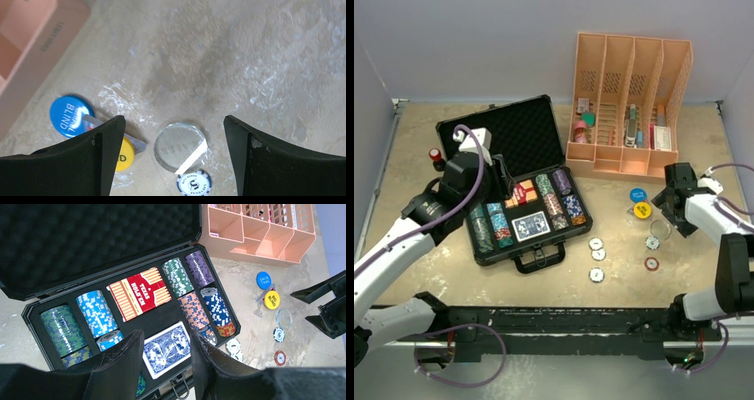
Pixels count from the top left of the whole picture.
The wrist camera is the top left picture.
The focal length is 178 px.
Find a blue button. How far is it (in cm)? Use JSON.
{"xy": [68, 114], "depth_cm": 18.9}
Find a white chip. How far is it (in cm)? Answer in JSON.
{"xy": [193, 184], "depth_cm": 20.2}
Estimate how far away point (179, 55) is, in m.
0.165
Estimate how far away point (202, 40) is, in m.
0.159
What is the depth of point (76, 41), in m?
0.171
